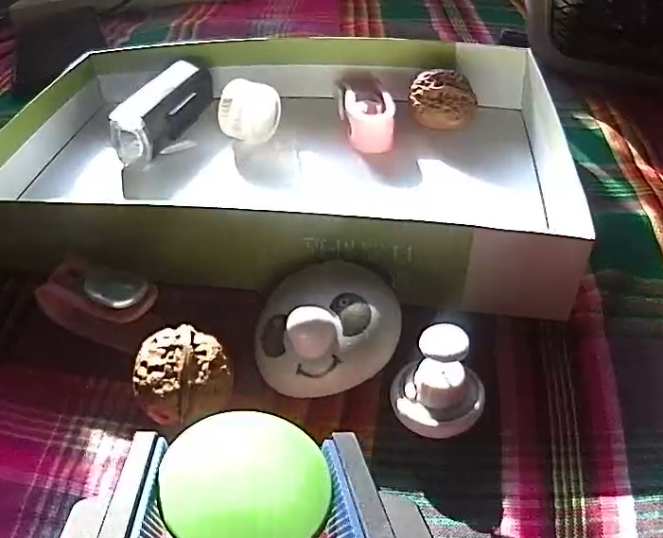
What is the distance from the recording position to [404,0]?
43.7cm

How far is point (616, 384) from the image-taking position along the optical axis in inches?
6.56

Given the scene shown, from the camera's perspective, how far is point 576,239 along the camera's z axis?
6.33 inches

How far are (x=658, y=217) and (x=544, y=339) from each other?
94mm

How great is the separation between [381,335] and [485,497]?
53 mm

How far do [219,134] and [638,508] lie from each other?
0.241 metres

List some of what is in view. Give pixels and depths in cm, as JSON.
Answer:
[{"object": "open shallow box", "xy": [243, 237], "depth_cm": 18.1}, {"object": "walnut", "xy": [444, 100], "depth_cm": 25.5}, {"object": "pink clip", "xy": [96, 299], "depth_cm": 17.4}, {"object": "green-domed white lamp", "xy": [245, 502], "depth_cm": 10.0}, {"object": "small white knob", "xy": [437, 393], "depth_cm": 14.8}, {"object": "silver light", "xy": [153, 114], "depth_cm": 25.4}]

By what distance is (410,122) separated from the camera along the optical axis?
0.911 feet

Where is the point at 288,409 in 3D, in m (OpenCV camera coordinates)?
(-0.012, 0.041, 0.166)

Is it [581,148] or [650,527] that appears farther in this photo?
[581,148]

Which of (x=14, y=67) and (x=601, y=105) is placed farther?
(x=14, y=67)

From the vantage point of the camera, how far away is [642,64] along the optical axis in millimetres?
290

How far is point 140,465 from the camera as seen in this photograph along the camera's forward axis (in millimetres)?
99

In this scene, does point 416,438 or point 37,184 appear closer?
point 416,438

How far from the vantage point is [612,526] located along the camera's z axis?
0.133 m

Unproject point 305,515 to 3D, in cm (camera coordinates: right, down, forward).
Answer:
(-0.4, 4.4, 9.9)

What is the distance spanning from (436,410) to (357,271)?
0.154 feet

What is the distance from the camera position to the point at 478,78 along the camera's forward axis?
10.97 inches
